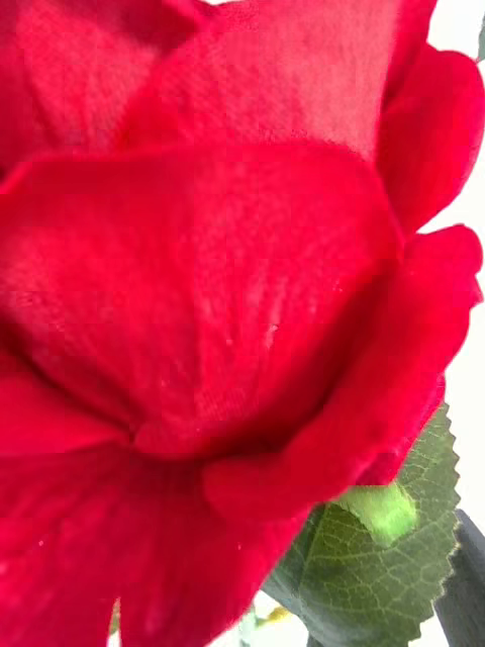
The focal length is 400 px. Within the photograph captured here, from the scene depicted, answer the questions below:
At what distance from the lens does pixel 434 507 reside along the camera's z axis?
71 mm

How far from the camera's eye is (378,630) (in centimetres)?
6.7

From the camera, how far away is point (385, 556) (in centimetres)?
7.0

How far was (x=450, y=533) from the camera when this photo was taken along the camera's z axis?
0.226 ft

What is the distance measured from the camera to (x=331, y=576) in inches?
2.89

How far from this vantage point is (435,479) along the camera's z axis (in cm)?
7.4

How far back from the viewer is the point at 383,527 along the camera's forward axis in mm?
66

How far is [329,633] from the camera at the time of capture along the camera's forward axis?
0.075 metres
